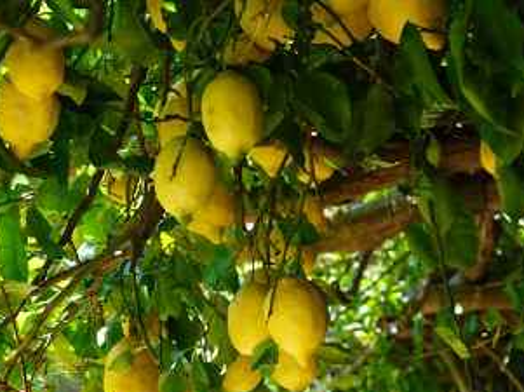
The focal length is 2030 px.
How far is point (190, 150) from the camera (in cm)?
204.4
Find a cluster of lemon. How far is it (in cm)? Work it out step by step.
Position in the image: (28, 91)
Endpoints: (18, 157), (40, 23)
Span in the image = √((40 - 18)² + (157 - 23)²) = 136 px
True span ≈ 13.3 cm
Distance from the camera = focal length × true span / span in the image = 2030 × 13.3 / 136 = 198.5 cm
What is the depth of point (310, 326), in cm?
211.3
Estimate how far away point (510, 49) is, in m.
1.80
